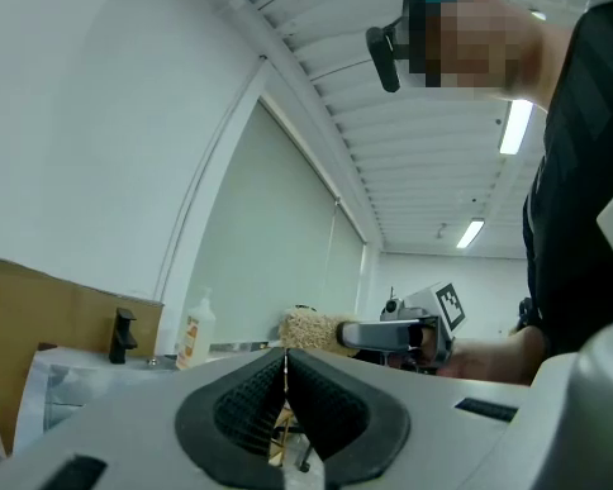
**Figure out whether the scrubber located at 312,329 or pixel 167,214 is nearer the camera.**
The scrubber located at 312,329

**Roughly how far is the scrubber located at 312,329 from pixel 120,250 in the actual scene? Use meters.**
0.725 meters

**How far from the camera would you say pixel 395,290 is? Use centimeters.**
414.5 centimeters

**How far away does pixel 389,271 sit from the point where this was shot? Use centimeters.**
440.6 centimeters

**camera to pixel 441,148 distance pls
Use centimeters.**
196.8 centimeters

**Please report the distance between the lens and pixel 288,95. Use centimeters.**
149.9 centimeters

